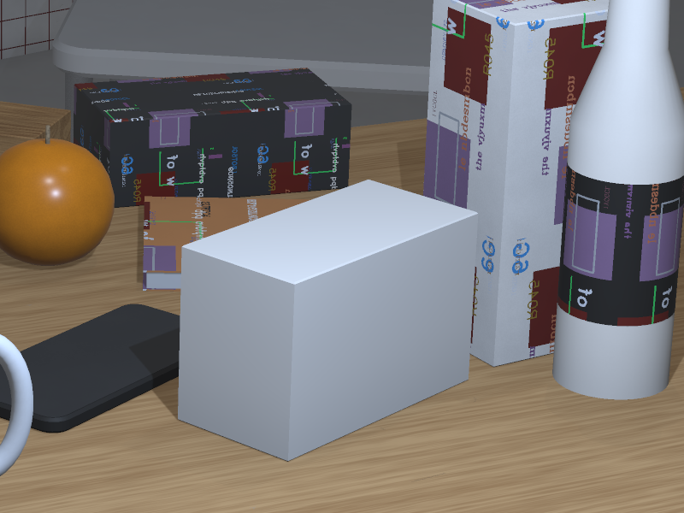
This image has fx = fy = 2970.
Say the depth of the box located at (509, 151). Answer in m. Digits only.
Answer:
1.50
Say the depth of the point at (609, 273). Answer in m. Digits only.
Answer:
1.48
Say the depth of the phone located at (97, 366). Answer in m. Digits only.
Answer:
1.50
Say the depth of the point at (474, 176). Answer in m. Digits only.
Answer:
1.52
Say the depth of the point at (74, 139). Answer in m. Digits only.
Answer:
1.80
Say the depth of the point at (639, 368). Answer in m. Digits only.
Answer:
1.50
